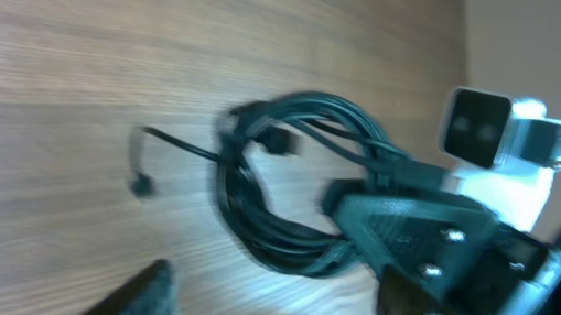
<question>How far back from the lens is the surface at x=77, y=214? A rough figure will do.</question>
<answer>0.26 meters.</answer>
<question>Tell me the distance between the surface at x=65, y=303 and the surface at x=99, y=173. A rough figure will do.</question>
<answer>0.10 meters.</answer>
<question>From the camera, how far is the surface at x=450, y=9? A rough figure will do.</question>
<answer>0.77 meters.</answer>
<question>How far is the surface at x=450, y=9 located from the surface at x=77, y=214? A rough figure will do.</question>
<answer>0.81 meters.</answer>
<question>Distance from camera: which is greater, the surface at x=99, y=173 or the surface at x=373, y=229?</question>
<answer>The surface at x=99, y=173.</answer>
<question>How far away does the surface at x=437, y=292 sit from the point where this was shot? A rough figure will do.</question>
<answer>0.18 meters.</answer>
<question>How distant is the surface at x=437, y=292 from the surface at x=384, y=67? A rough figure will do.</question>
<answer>0.45 meters.</answer>
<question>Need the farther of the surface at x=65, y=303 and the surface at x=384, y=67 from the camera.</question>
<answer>The surface at x=384, y=67.</answer>
